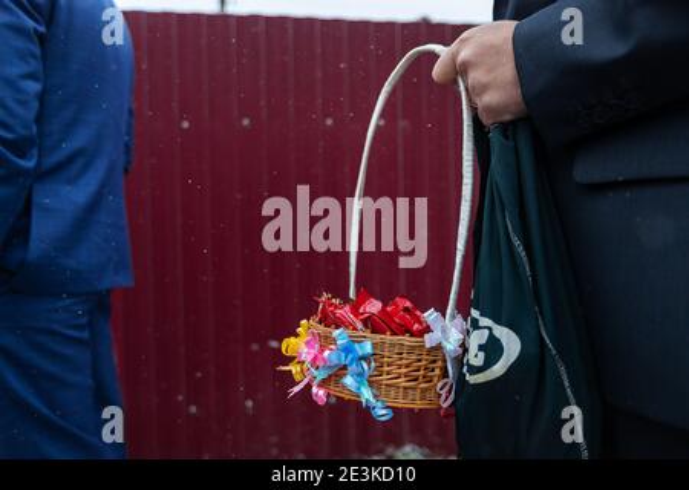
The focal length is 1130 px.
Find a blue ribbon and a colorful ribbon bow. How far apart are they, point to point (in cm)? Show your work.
Blue ribbon: pixel (355, 371), depth ≈ 129.0 cm
Colorful ribbon bow: pixel (449, 348), depth ≈ 126.4 cm
Gap across the image ≈ 10.8 cm
Depth gap = 129.0 − 126.4 = 2.6 cm
Distance = √(gap across the image² + depth gap²) = √(10.8² + 2.6²) = 11.1 cm
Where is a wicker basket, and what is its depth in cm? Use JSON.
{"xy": [392, 369], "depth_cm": 129.1}
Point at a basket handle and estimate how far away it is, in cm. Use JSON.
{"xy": [463, 192], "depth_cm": 129.2}
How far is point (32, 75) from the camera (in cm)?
164.9
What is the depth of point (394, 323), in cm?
134.3
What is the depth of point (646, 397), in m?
1.15
